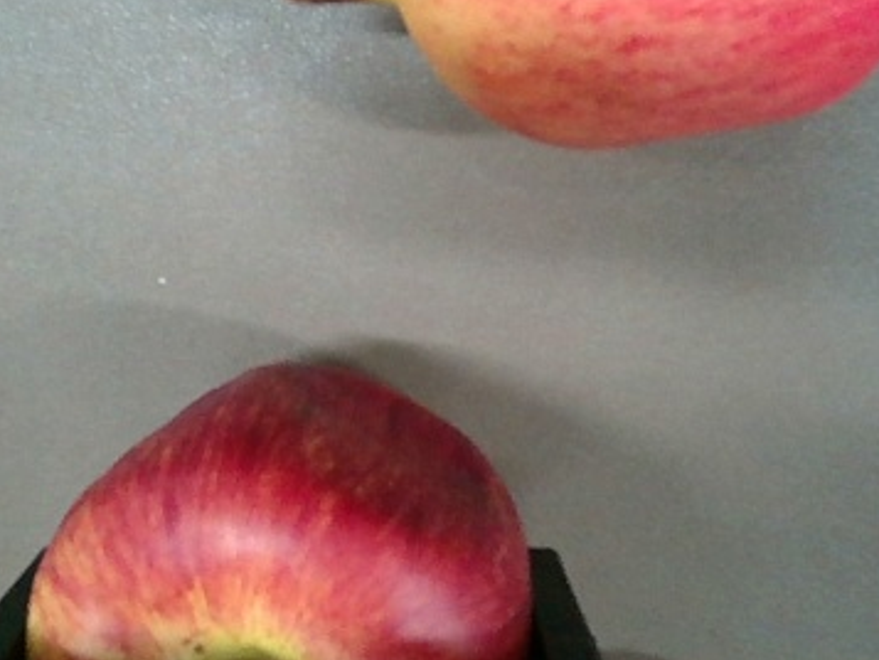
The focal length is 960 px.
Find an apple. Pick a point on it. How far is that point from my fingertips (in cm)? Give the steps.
Where the fingertips would meet: at (297, 620), depth ≈ 16.4 cm
Apple: at (281, 607), depth ≈ 11.6 cm
Ahead = object depth - fingertip depth = 11.6 - 16.4 = -4.8 cm
Right of the fingertips ≈ 0.1 cm
Down from the fingertips ≈ -2.0 cm
Total distance = √(ahead² + right² + down²) = √((-4.8)² + 0.1² + (-2.0)²) = 5.2 cm
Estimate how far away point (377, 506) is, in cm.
11.9
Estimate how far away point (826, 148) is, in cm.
15.8
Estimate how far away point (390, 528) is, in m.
0.118
